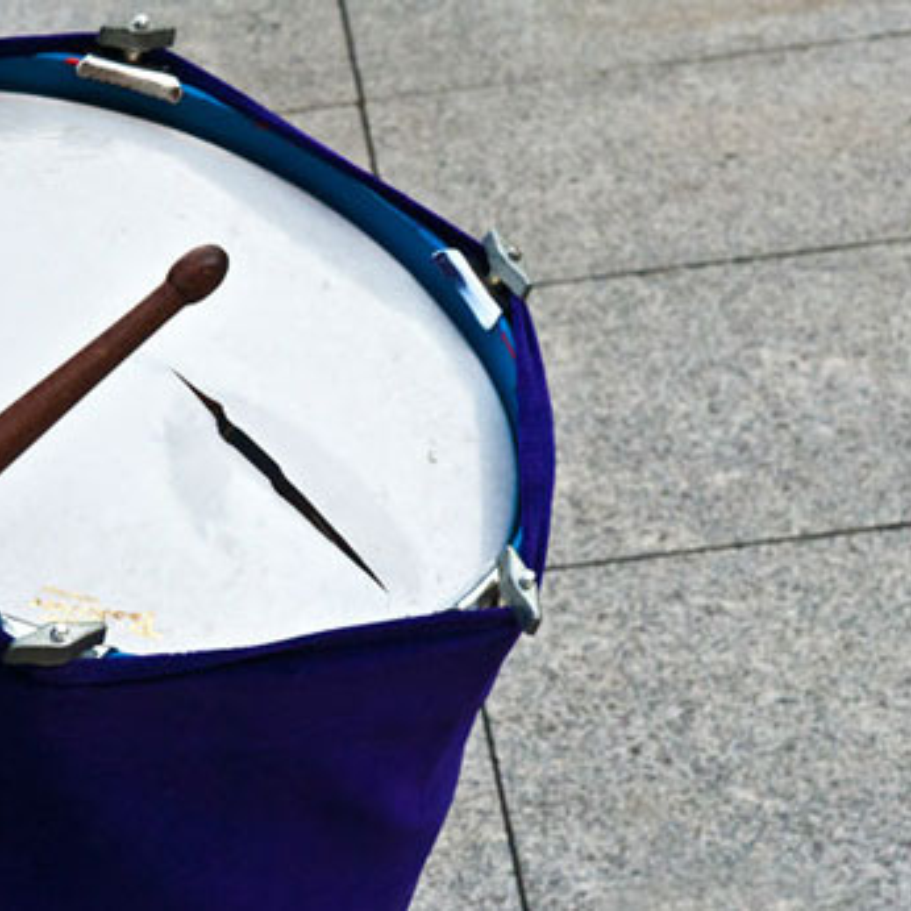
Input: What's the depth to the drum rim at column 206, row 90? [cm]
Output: 132.6 centimeters
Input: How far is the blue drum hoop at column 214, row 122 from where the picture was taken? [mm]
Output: 1333 millimeters
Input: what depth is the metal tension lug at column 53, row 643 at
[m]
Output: 1.098 meters
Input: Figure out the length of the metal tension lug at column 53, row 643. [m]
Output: 0.042 meters
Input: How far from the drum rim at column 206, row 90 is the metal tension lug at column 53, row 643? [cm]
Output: 34.0 centimeters
